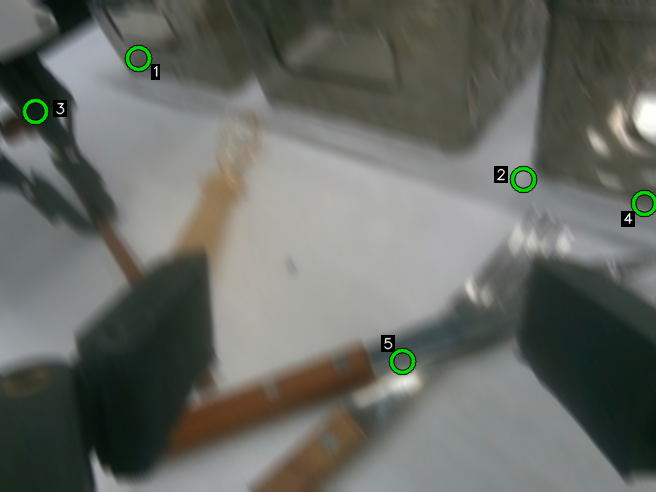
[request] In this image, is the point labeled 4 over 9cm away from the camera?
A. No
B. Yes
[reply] B
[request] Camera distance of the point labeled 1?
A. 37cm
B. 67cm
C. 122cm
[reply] A
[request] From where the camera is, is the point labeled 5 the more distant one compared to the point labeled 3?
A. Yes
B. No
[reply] B
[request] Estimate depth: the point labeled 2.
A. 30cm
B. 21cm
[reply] B
